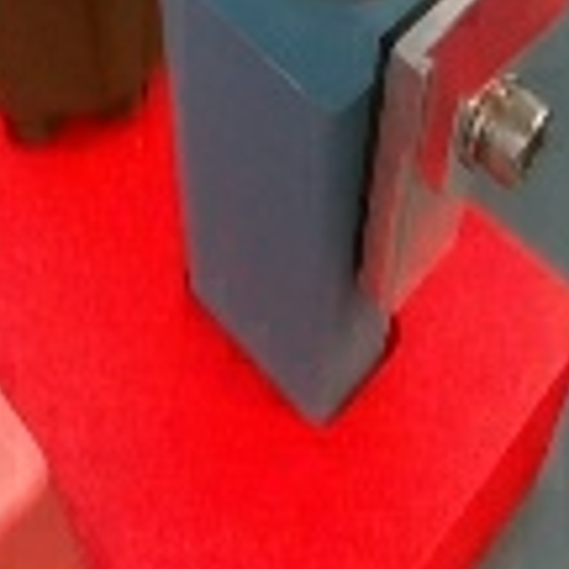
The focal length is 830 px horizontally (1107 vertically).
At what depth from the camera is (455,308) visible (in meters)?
0.173

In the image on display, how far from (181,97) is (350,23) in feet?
0.109

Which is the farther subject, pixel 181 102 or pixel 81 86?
pixel 81 86

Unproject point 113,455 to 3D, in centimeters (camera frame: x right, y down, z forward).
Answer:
(-3.3, 2.5, 15.7)

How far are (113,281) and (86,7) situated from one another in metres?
0.043

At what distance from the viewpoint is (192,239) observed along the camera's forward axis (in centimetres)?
16.0

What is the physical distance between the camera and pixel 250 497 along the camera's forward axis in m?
0.153

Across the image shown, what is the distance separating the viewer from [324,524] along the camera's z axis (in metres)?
0.150

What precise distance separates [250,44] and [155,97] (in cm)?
8.9

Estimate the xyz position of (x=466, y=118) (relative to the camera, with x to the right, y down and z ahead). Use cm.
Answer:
(2.4, -1.6, 11.1)

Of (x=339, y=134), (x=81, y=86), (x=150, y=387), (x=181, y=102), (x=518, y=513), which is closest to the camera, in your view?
(x=339, y=134)

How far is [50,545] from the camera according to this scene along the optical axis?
10.5cm

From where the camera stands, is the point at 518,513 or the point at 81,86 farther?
the point at 518,513

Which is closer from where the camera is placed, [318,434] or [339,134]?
[339,134]

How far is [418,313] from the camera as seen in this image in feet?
0.566

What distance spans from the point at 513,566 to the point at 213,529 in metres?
0.086

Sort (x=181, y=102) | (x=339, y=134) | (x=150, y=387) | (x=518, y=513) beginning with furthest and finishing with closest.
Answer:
(x=518, y=513) → (x=150, y=387) → (x=181, y=102) → (x=339, y=134)

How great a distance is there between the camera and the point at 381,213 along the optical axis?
0.404 feet

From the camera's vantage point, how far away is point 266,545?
0.148 m

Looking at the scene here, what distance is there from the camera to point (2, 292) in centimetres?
17.6

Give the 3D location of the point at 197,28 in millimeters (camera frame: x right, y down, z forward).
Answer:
(-13, -29, 127)

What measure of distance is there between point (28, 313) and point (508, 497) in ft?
0.360
